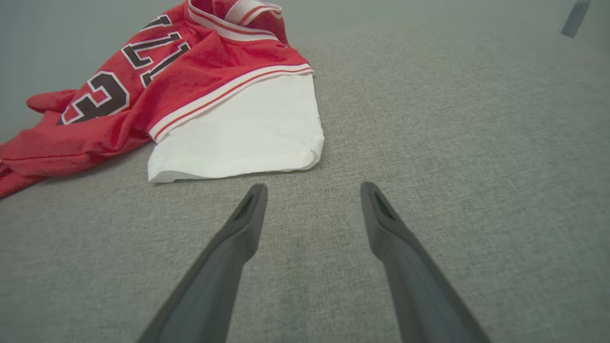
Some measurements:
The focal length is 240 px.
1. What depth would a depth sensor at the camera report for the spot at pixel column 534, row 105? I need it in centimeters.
16.7
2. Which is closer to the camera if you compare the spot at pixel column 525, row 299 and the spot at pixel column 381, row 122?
spot at pixel column 525, row 299
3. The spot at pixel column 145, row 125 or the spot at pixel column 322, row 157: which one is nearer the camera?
spot at pixel column 322, row 157
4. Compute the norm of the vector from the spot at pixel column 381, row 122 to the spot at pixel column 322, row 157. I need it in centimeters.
5.5
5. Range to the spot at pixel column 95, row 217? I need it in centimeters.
16.8
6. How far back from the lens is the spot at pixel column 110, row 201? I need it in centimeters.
17.6
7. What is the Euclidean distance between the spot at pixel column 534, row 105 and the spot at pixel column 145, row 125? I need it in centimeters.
31.1
